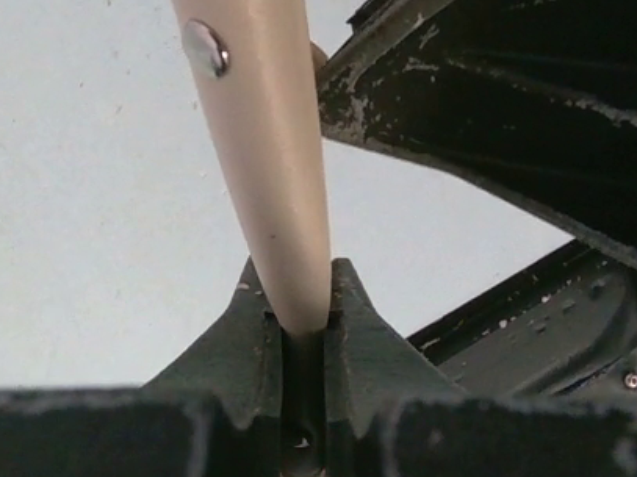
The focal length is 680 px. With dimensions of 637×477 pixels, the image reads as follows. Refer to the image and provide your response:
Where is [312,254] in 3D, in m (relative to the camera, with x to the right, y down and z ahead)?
(-0.001, 0.002, 0.091)

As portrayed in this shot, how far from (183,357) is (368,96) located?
0.172 feet

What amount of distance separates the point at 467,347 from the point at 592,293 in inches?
3.70

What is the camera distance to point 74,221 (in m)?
0.309

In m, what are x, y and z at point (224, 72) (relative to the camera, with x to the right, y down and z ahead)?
(-0.010, -0.018, 0.072)

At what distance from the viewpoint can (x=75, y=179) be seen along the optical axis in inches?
12.13

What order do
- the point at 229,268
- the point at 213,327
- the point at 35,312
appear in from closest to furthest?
1. the point at 213,327
2. the point at 35,312
3. the point at 229,268

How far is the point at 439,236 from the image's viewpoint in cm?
37.9

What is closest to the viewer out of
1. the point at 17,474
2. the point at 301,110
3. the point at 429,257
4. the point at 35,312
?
the point at 17,474

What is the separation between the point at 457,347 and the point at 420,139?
0.288 m

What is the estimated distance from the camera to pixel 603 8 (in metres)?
0.083

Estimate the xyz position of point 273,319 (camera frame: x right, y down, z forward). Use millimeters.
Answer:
(-7, 13, 107)

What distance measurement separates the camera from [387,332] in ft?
0.338

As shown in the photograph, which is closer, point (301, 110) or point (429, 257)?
point (301, 110)

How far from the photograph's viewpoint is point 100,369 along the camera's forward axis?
1.046 ft

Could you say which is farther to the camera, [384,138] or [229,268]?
[229,268]

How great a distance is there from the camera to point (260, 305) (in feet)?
0.373

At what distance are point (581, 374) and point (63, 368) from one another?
0.298 metres

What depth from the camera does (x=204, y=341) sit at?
99mm

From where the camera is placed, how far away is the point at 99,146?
31.0 cm

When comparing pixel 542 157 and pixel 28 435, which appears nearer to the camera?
pixel 28 435

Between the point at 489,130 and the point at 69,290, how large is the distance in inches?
9.88

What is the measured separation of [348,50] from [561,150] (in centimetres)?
3.8
